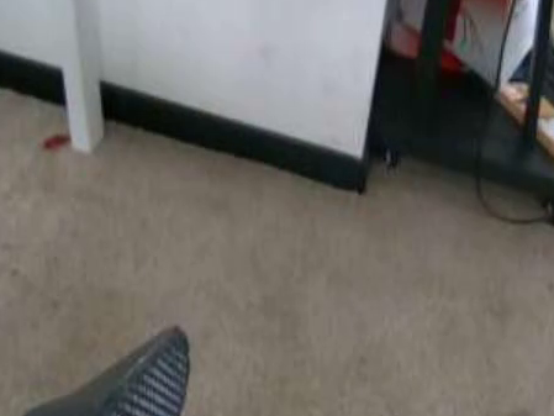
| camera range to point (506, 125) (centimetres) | 107.7 |
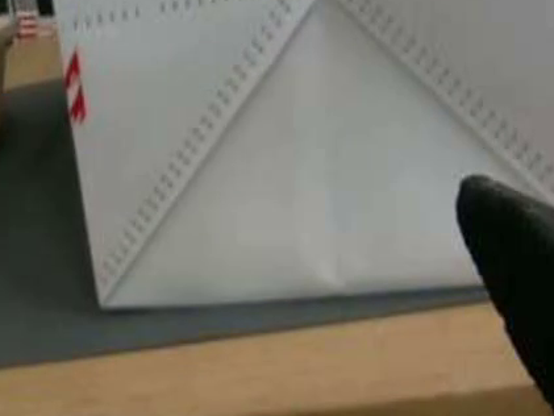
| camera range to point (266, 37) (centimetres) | 22.3 |
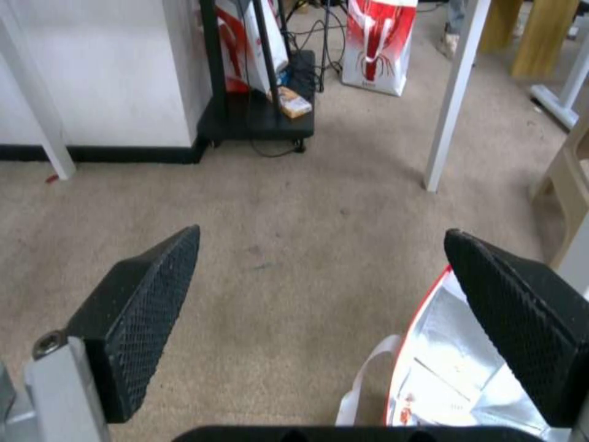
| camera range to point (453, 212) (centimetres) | 88.3 |
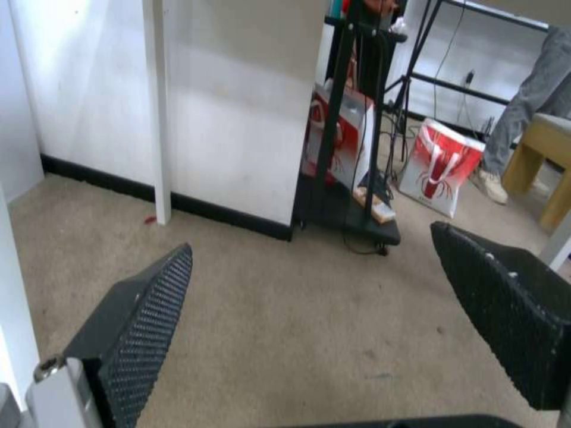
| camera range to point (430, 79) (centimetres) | 244.1 |
